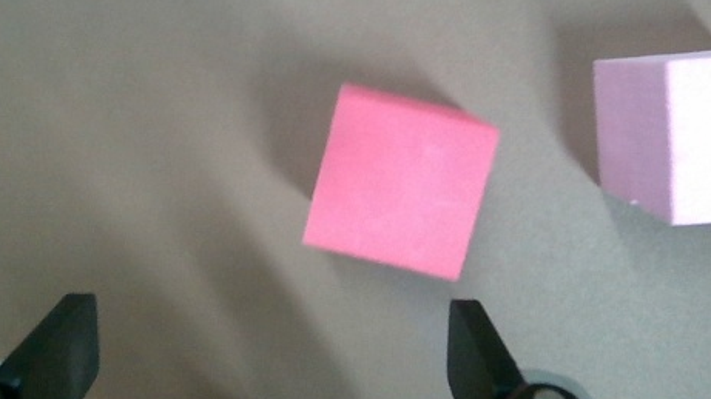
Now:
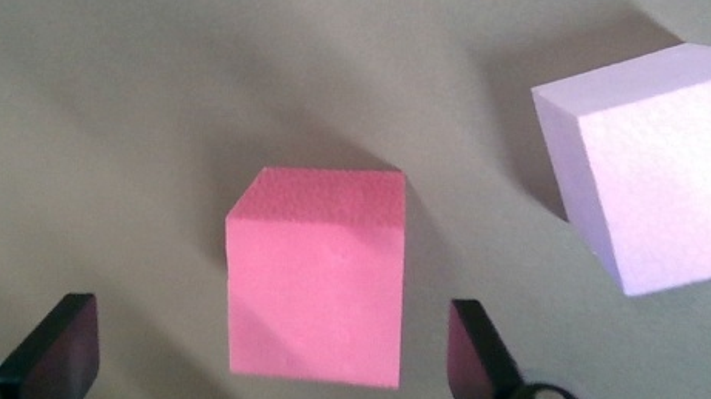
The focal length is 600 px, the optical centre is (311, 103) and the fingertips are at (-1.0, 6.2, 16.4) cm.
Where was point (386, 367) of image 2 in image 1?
[451, 260]
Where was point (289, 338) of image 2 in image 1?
[369, 216]
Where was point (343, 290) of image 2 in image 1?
[429, 179]
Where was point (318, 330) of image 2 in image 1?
[397, 213]
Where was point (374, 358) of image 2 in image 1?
[442, 250]
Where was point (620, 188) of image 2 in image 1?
[689, 128]
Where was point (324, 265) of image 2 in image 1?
[418, 152]
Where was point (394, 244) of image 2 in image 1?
[485, 144]
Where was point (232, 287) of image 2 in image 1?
[326, 158]
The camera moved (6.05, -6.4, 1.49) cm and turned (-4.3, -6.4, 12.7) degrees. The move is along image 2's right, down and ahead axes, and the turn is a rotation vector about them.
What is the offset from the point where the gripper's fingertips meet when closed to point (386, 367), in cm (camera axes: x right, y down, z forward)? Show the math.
Match in image 1: (451, 260)
Lens distortion: small
Without the rotation = (451, 260) rotated by (4.3, 6.4, -12.7) degrees = (548, 175)
Parallax in y = 175 - 367 = -192 px
Pixels from centre = 175 - 103 = 72 px
Depth = (focal length × move down - pixels from centre × move ahead) / parallax = (600 × (-6.4) - 72 × 1.49) / (-192) = (-3840 - 107.28) / (-192) = -3947.28 / (-192) = 20.6 cm
Right of the camera = (x - centre x) × depth / focal length = (386 - 311) × 20.6 / 600 = 2.6 cm
Down from the camera = (y - centre y) × depth / focal length = (367 - 103) × 20.6 / 600 = 9.1 cm
Offset = (right, down, depth) - fingertips = (2.6, 9.1, 20.6) - (-1.0, 6.2, 16.4) = (3.6, 2.9, 4.2) cm
Between the fingers? no
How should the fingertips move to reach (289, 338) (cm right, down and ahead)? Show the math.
Match in image 1: (369, 216)
Lens distortion: small
Without the rotation = (369, 216) rotated by (4.3, 6.4, -12.7) degrees = (455, 149)
Parallax in y = 149 - 338 = -189 px
Pixels from centre = 149 - 103 = 46 px
Depth = (focal length × move down - pixels from centre × move ahead) / parallax = (600 × (-6.4) - 46 × 1.49) / (-189) = (-3840 - 68.54) / (-189) = -3908.54 / (-189) = 20.7 cm
Right of the camera = (x - centre x) × depth / focal length = (289 - 311) × 20.7 / 600 = -0.8 cm
Down from the camera = (y - centre y) × depth / focal length = (338 - 103) × 20.7 / 600 = 8.1 cm
Offset = (right, down, depth) - fingertips = (-0.8, 8.1, 20.7) - (-1.0, 6.2, 16.4) = (0.2, 1.9, 4.3) cm
Between the fingers? no
